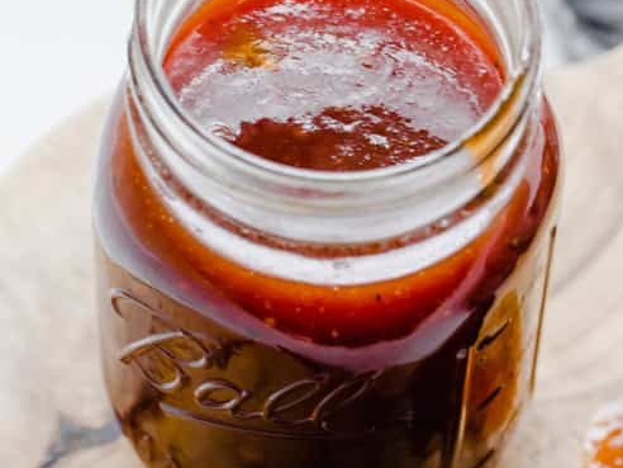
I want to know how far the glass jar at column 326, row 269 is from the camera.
43.6 centimetres or so.
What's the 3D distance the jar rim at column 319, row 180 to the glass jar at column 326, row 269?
The distance is about 2.3 centimetres.
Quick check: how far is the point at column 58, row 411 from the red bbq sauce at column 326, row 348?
Roughly 10.3 centimetres in a straight line.
